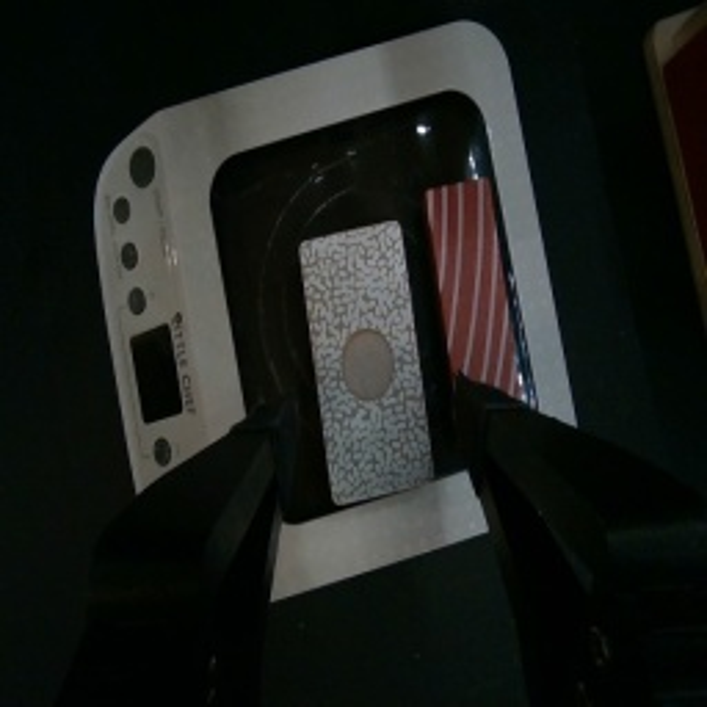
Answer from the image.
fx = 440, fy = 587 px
### In this picture, how far from the camera is the speckled grey card at x=368, y=360 (cm)?
roughly 16.6 cm

### How wide do my fingers need to spread to hold the speckled grey card at x=368, y=360 (cm)?
roughly 3.8 cm

